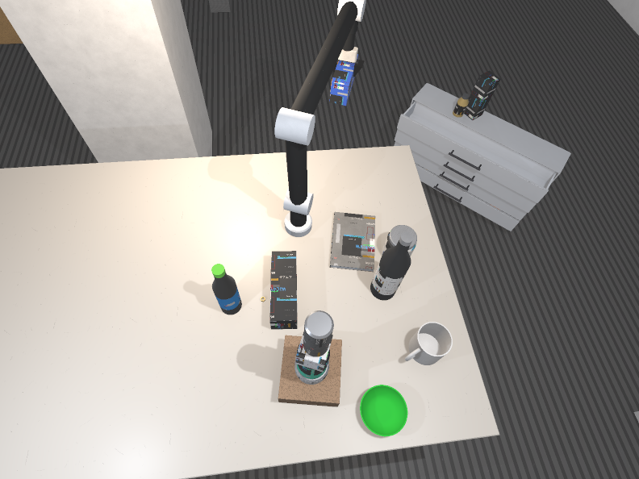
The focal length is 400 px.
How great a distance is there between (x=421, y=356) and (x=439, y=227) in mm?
1346

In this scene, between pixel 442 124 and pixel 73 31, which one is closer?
pixel 73 31

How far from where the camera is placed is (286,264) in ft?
3.76

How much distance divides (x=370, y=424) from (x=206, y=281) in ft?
1.95

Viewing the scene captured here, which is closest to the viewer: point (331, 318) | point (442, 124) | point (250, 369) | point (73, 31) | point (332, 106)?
point (331, 318)

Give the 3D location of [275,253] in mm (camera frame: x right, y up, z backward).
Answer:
(-127, -40, -1162)

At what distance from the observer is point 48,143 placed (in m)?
2.44

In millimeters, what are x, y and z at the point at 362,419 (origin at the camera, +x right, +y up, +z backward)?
(105, -441, -989)

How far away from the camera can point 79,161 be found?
2.38 m

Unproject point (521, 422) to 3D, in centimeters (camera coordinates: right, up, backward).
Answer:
(89.0, -80.9, -178.3)

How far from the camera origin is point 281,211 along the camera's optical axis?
132.2 centimetres

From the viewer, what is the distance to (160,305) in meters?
1.14

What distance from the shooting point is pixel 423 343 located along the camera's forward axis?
44.17 inches

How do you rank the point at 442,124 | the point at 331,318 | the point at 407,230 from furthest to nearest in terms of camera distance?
1. the point at 442,124
2. the point at 407,230
3. the point at 331,318

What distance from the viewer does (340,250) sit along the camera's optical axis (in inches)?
48.89

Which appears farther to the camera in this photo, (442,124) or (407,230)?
(442,124)

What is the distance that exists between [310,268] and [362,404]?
1.350 feet

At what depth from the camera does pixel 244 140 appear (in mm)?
2530

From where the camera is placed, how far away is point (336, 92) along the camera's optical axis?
139.2cm

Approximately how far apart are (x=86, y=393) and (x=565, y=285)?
2.20 metres

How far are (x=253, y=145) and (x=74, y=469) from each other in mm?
1941

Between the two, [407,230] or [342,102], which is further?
[342,102]

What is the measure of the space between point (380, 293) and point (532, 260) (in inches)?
56.79
